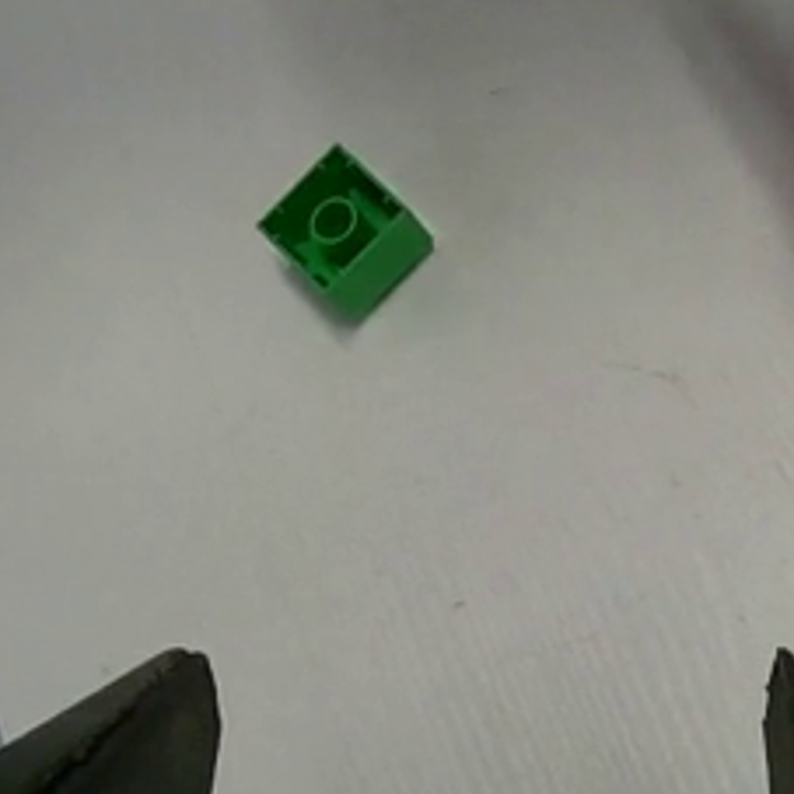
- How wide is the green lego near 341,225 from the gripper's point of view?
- 0.038 m
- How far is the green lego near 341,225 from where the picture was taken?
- 0.371 m
